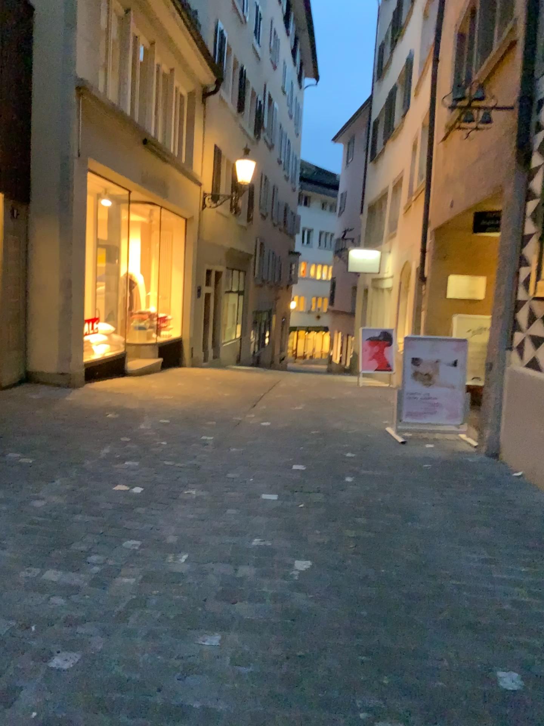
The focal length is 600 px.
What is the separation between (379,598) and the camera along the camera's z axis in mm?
2557

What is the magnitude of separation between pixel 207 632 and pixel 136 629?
0.87 feet

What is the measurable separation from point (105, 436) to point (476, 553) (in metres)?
3.07

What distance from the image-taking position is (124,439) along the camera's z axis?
16.2ft

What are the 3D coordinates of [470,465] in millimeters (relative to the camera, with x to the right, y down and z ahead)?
(1576, 869, 4770)

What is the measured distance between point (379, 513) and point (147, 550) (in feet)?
4.64

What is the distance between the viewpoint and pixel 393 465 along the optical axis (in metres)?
4.70

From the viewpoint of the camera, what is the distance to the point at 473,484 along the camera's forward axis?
4.25 metres

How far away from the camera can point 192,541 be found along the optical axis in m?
3.07

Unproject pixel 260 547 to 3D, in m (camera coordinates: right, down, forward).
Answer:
(-0.05, 0.97, 3.04)

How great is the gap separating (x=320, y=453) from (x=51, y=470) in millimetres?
2098

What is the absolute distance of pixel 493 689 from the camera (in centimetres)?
201

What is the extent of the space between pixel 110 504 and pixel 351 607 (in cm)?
163

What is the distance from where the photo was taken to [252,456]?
4.76 meters

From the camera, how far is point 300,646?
86.3 inches

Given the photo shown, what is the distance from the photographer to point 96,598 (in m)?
2.47

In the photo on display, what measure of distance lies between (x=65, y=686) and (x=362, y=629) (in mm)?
1080

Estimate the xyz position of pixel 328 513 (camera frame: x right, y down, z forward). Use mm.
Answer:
(341, 934, 3564)
